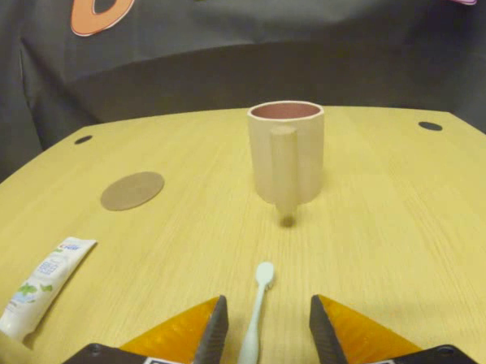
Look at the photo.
**Question:** Set the gripper width for the cup at pixel (288, 121): how wide is it? Tell me briefly.
**Answer:** Around 6.7 centimeters across.

